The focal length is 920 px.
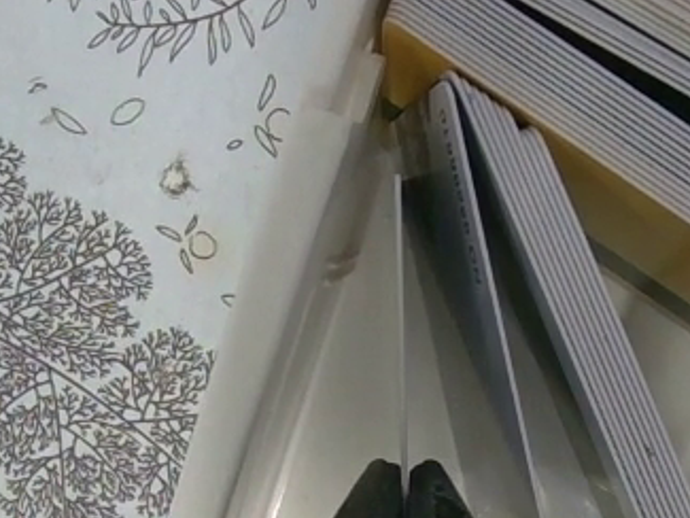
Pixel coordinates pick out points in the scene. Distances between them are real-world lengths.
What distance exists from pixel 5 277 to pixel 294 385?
64mm

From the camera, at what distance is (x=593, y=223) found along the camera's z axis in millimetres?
143

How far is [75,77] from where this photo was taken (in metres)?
0.19

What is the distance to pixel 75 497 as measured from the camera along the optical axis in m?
0.20

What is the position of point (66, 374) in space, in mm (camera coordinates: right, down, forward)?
(-57, 24, 193)

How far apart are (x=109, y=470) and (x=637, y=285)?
114 millimetres

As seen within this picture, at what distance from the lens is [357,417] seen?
0.18 m

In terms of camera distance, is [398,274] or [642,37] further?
[398,274]

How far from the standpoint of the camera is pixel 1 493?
19.7 cm

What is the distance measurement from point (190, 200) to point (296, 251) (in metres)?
0.07

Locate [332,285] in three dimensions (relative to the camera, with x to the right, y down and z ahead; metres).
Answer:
(-0.002, 0.006, 0.183)

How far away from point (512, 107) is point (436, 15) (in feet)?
0.05

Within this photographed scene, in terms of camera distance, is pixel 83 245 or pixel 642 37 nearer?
pixel 642 37

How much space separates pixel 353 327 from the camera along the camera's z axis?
0.18 m

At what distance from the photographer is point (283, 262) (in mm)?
127

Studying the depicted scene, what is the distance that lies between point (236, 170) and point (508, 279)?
2.74 inches

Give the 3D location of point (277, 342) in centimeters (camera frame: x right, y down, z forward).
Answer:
(-1.0, 1.2, 13.4)

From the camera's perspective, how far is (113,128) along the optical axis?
189 mm

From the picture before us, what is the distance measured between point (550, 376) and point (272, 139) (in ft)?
0.25

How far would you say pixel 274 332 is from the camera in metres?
0.13

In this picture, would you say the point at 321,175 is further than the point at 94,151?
No
